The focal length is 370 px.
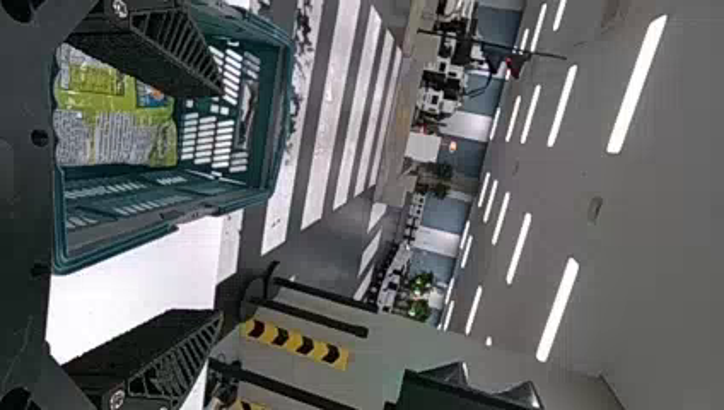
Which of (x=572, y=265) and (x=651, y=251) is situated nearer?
(x=651, y=251)

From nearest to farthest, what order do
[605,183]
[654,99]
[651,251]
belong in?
[651,251] → [654,99] → [605,183]

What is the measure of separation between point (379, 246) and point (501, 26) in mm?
9686

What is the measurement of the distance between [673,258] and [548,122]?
4545mm

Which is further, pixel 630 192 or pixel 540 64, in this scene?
pixel 540 64

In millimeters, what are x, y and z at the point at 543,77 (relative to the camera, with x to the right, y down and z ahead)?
(3807, -2635, 7716)

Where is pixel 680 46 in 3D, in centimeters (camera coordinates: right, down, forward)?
(258.8, -127.3, 298.7)

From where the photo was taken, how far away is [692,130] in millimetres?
2566

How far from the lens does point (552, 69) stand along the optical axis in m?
7.088

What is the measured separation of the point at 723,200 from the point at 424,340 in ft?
6.877

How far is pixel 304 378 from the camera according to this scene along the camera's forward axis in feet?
8.474

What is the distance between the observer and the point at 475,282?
9.432m

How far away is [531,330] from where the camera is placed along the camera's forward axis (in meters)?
4.673

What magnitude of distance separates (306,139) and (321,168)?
591 mm

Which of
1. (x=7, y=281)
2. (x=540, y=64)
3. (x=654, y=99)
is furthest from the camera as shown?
(x=540, y=64)

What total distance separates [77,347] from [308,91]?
256.0 cm

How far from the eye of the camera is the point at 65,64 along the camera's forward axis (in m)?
0.298

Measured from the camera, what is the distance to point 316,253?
4.092 m

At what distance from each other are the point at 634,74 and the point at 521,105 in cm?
616.6

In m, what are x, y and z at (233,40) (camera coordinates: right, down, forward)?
(-0.161, -0.203, 0.458)

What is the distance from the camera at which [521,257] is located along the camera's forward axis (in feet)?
19.973

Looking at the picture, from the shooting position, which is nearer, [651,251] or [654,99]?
[651,251]

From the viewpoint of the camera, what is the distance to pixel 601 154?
3.960m
